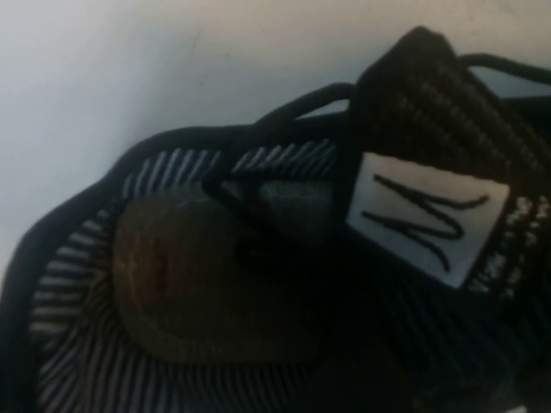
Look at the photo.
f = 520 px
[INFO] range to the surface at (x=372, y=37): 188 mm
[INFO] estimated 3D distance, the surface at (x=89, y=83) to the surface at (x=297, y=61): 82 mm
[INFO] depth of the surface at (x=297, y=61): 193 mm
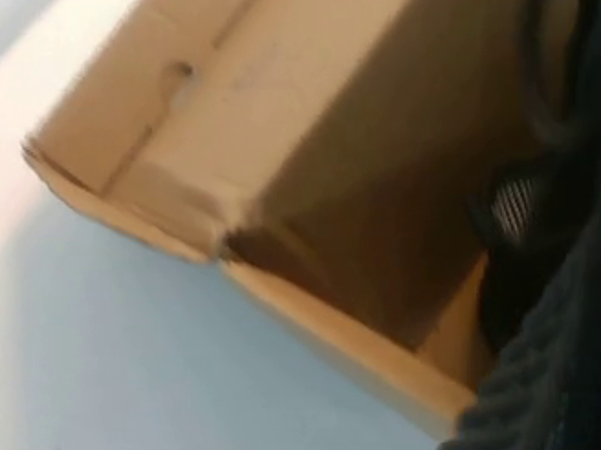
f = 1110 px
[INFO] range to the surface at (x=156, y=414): 476 mm
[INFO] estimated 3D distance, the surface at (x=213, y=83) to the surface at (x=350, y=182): 144 mm
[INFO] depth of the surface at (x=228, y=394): 463 mm
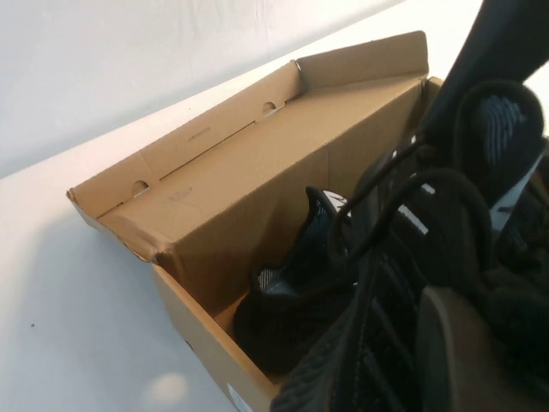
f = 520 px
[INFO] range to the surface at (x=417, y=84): 499 mm
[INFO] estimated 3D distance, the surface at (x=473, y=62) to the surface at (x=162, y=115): 572 mm
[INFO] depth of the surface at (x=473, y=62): 185 mm
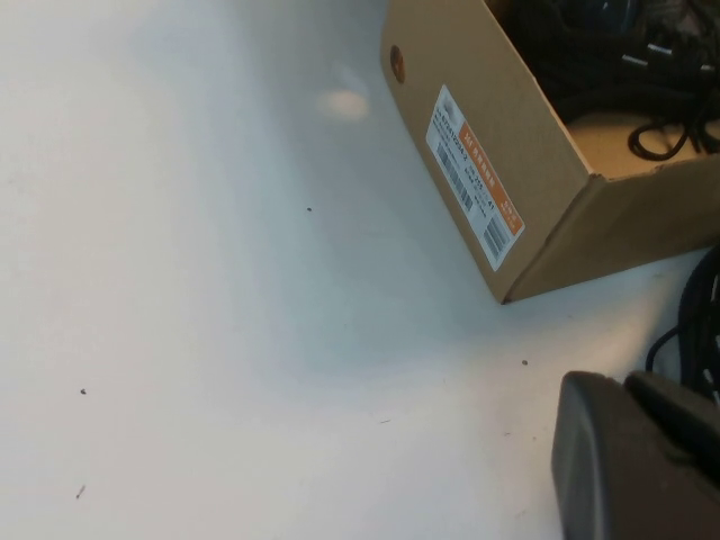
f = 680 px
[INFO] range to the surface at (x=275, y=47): 501 mm
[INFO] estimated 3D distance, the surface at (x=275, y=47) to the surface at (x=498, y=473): 334 mm
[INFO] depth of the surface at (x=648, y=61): 450 mm
